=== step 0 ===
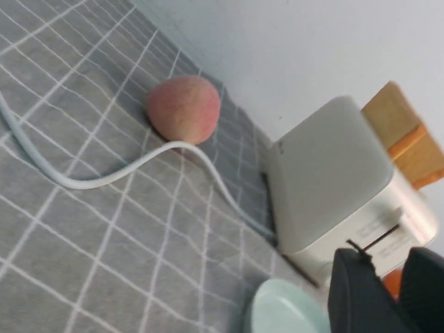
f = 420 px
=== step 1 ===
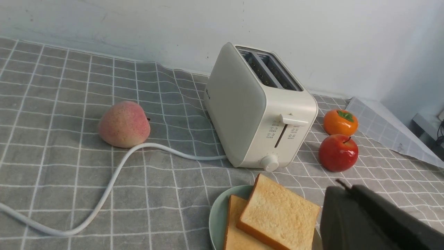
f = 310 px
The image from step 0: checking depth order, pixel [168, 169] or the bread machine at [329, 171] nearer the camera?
pixel [168, 169]
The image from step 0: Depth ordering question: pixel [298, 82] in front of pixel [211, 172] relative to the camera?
no
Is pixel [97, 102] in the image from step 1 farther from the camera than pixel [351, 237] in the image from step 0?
yes
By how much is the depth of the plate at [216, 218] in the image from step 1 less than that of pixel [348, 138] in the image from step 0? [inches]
3.4 inches
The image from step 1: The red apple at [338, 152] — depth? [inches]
about 24.3 inches
